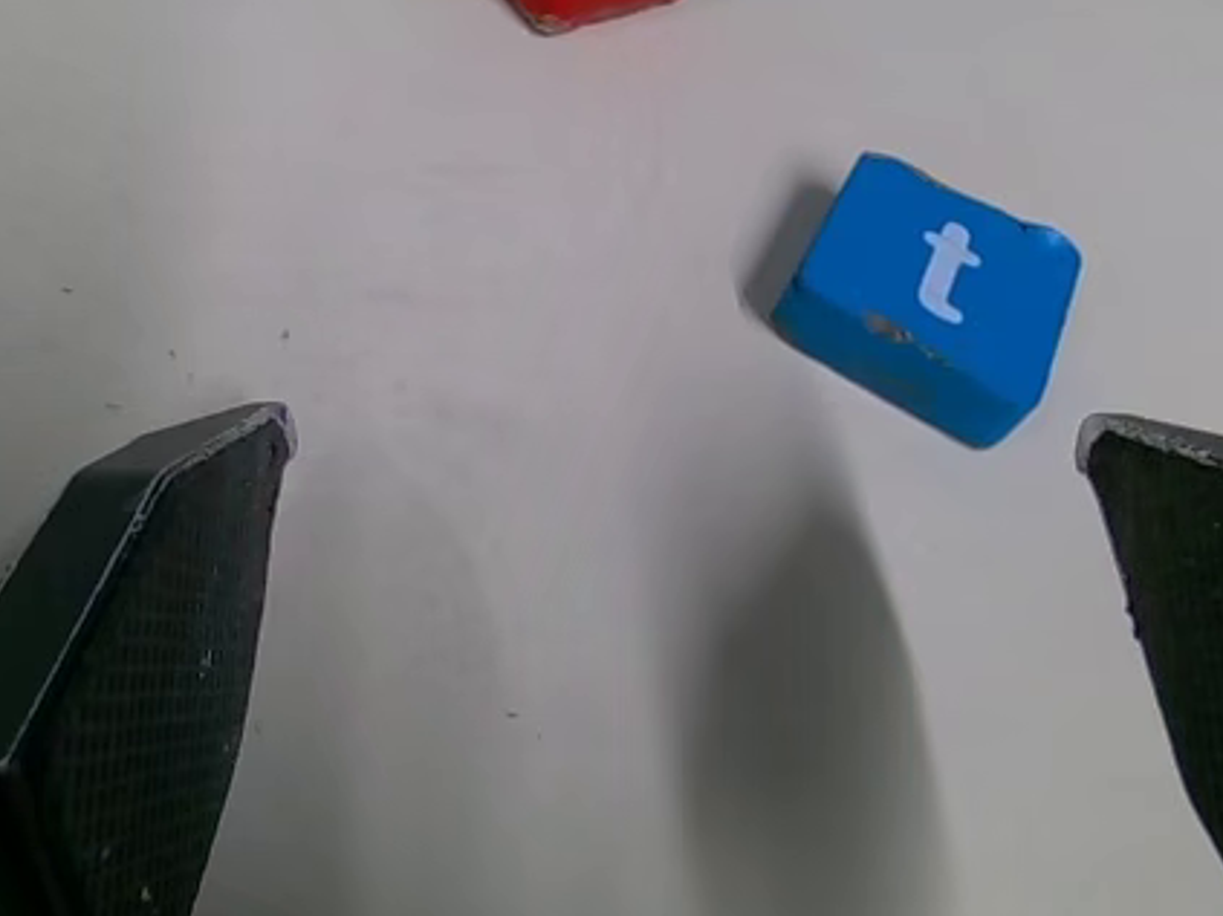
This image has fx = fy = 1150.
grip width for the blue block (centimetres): 3.1
